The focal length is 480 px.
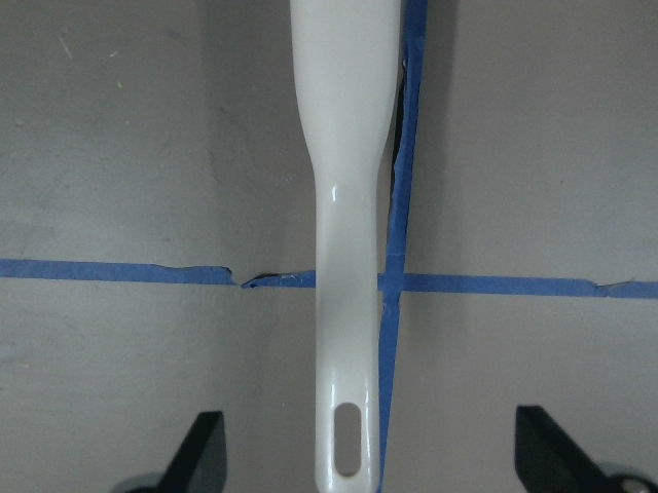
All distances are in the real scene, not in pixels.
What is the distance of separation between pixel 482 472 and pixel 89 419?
235 millimetres

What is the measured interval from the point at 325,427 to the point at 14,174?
190 millimetres

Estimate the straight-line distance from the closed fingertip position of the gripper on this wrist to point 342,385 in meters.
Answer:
0.020

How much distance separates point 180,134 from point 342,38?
9.8 centimetres

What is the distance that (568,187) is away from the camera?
0.238 m

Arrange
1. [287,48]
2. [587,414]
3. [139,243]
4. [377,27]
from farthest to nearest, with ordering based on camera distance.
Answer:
[587,414] → [139,243] → [287,48] → [377,27]

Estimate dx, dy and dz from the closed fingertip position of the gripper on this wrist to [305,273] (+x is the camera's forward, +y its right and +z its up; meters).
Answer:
(0.088, -0.025, 0.045)

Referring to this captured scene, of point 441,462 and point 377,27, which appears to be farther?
point 441,462

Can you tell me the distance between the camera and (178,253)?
24.4cm

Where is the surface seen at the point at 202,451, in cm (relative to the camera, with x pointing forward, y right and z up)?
(12.1, -3.3, -5.2)

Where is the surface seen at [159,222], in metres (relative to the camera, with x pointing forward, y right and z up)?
(0.239, -0.085, 0.013)

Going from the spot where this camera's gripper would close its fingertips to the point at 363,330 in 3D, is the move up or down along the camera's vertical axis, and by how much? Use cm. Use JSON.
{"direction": "up", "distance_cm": 2.7}

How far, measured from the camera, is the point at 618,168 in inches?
9.26

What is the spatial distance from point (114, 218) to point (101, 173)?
0.075 ft

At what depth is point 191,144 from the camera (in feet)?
0.746

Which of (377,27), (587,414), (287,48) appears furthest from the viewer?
(587,414)

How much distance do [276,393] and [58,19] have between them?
214mm

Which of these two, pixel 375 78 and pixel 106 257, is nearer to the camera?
pixel 375 78

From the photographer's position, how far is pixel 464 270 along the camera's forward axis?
250 millimetres

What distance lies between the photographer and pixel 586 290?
0.836 ft

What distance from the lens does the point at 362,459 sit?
0.621 ft

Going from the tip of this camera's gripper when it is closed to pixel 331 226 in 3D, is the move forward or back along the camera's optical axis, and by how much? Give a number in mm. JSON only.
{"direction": "forward", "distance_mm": 20}

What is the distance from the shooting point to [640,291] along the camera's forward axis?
0.839 feet

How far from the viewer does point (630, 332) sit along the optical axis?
263 mm

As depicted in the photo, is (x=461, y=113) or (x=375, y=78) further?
(x=461, y=113)

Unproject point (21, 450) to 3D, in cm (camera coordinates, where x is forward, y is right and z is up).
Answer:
(27.9, -18.2, -11.9)

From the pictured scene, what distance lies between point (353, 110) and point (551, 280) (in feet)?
0.495
